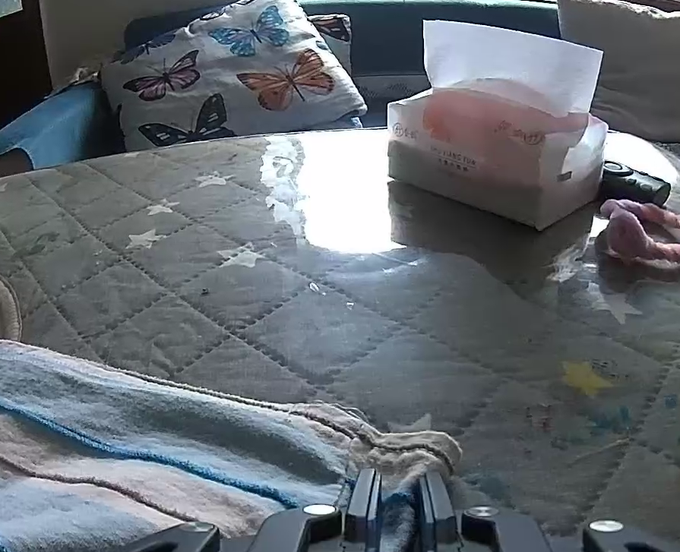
**Question:** How far back from the lens is point [325, 109]?
[a] 138.3cm
[b] 242.9cm
**Answer:** [a]

**Question:** What's the range from the camera to point [415, 384]?
[a] 4.5cm
[b] 20.7cm
[c] 2.1cm
[d] 9.6cm
**Answer:** [b]

**Question:** distance camera point [526, 507]
[a] 2.1cm
[b] 15.6cm
[c] 8.0cm
[d] 4.1cm
**Answer:** [b]

**Question:** the depth at point [61, 149]?
[a] 86.7cm
[b] 43.5cm
[c] 122.5cm
[d] 61.4cm
**Answer:** [c]

**Question:** Work out how far point [118, 193] is from the camera's viewpoint.
[a] 39.6cm
[b] 19.1cm
**Answer:** [a]

**Question:** Tell me the distance from the viewpoint to point [308, 420].
[a] 53.3cm
[b] 30.6cm
[c] 17.6cm
**Answer:** [c]

